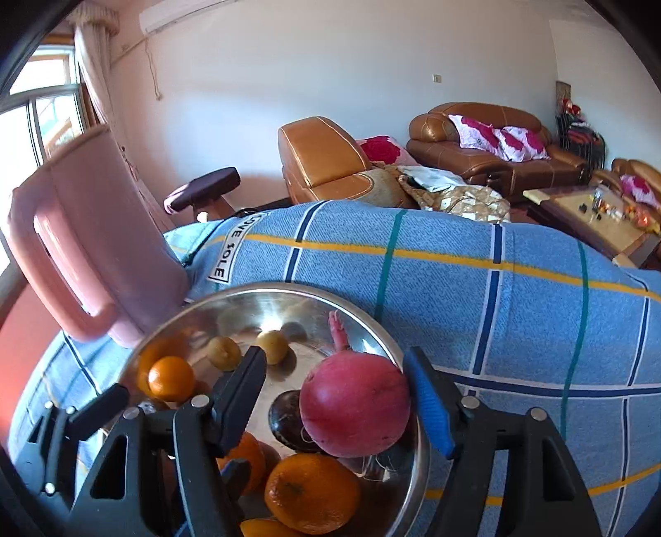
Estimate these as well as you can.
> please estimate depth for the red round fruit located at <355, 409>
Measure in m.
0.089 metres.
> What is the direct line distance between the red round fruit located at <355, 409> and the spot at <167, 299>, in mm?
244 millimetres.
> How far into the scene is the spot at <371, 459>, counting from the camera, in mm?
119 millimetres.
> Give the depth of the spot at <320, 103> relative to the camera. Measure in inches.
68.8 inches.
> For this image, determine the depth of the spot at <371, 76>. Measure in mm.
1644 millimetres.
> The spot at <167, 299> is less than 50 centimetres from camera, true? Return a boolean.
True
